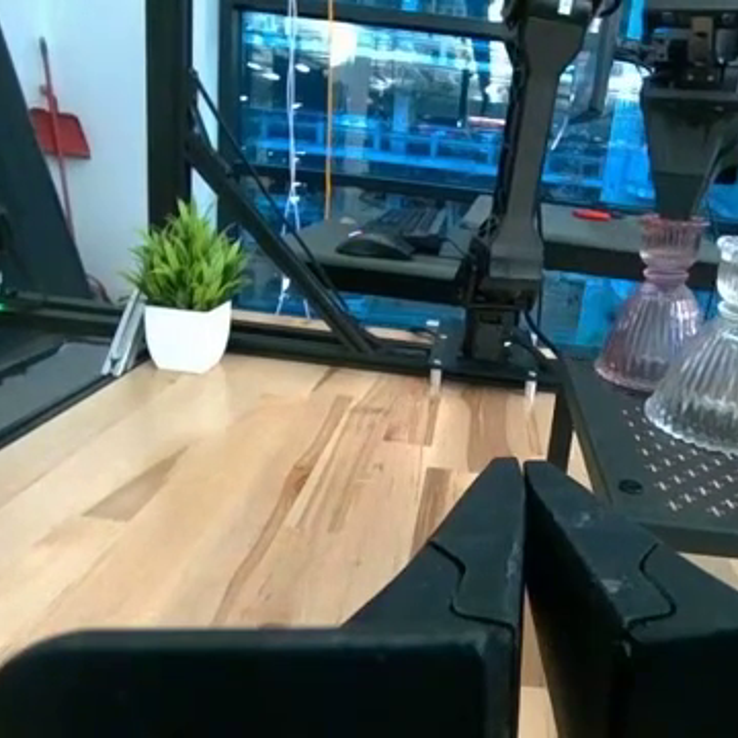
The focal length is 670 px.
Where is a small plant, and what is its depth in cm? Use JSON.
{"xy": [189, 275], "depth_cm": 66.1}
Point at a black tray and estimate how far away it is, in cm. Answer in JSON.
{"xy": [698, 493], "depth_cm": 25.8}
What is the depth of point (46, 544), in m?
0.391
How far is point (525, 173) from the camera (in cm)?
67.0
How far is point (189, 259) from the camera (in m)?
0.661
